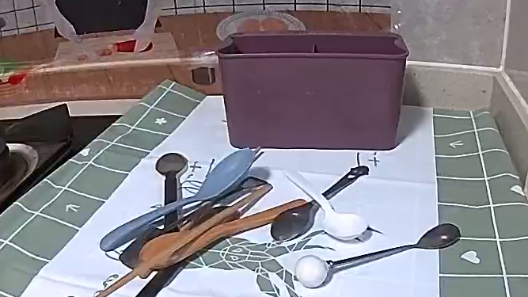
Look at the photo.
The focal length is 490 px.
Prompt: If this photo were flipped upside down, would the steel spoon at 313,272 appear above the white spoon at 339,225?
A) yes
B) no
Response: A)

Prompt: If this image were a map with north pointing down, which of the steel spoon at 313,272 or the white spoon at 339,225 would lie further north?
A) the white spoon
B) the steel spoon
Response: B)

